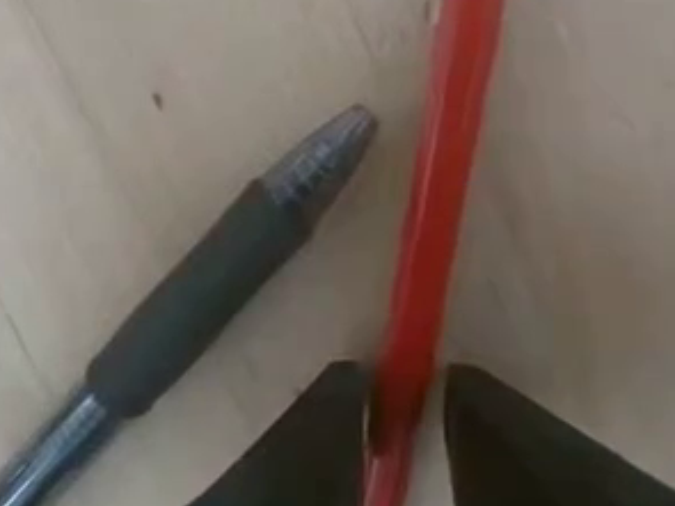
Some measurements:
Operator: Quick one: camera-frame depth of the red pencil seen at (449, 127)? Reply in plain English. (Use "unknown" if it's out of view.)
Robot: From the lens, the red pencil seen at (449, 127) is about 9.8cm away.
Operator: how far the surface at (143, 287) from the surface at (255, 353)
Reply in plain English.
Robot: The segment joining the surface at (143, 287) and the surface at (255, 353) has a length of 2.0cm.
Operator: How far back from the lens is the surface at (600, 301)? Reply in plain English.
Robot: The surface at (600, 301) has a depth from the camera of 10.5cm.
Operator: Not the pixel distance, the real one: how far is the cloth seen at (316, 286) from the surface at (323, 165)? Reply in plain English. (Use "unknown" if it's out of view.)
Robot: unknown
